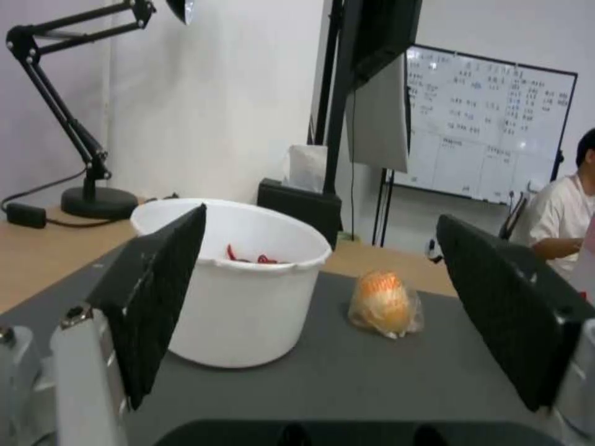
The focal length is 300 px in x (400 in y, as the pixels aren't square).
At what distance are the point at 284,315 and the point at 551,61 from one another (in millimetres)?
3575

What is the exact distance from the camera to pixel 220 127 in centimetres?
81.1

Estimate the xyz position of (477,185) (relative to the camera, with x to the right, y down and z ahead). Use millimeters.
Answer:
(1725, -271, 2873)

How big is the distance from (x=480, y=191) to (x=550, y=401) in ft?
10.77

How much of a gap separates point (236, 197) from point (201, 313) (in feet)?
1.87

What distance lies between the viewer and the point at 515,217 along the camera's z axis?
2.14 metres

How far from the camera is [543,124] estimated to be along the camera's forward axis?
2784mm

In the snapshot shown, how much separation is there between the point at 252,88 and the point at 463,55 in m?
2.61

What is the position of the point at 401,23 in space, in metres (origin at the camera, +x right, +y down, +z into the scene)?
(0.263, -0.379, 0.760)

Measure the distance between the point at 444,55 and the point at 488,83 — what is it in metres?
0.46

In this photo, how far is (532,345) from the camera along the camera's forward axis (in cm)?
8.1

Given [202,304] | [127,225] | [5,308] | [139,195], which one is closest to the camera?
[202,304]

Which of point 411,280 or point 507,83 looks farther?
point 507,83

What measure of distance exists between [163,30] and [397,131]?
54.45 inches

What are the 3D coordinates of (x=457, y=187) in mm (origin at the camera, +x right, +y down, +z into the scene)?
(1529, -257, 2866)

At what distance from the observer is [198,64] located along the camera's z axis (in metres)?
0.79

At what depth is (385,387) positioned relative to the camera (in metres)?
0.33

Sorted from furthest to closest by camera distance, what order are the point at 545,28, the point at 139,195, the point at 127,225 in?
the point at 545,28
the point at 139,195
the point at 127,225

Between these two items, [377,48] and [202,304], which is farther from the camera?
[377,48]

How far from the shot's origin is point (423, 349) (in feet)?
1.34

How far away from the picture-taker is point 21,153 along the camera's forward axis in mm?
774

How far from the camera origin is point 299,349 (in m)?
0.36

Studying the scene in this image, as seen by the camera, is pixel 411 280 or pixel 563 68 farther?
pixel 563 68
